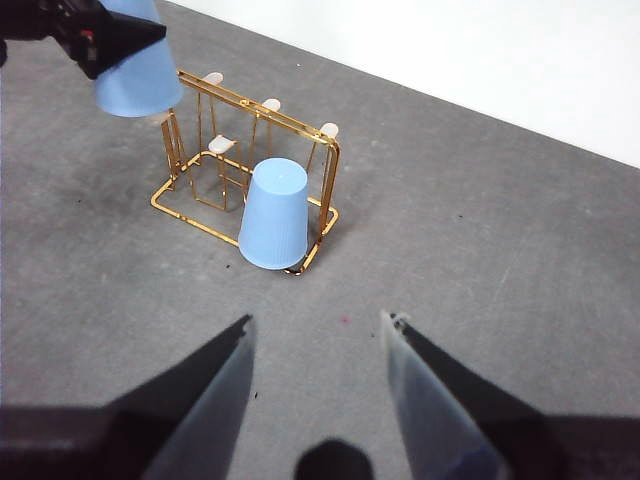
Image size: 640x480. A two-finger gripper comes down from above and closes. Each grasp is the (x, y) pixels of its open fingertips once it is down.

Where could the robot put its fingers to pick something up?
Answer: [[237, 200], [316, 209]]

